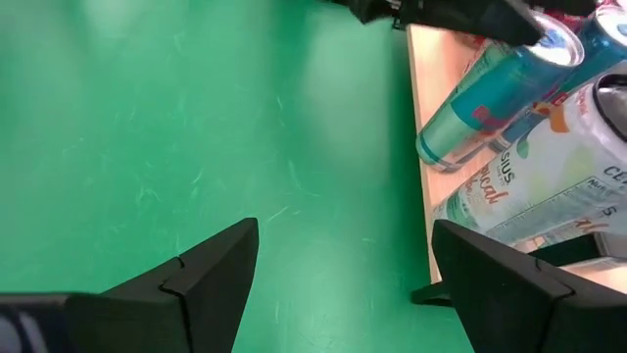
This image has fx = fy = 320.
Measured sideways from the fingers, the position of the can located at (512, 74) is 4.7 inches to the right.
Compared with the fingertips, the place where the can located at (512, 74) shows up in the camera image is higher.
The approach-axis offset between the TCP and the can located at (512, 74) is 4.9 inches.
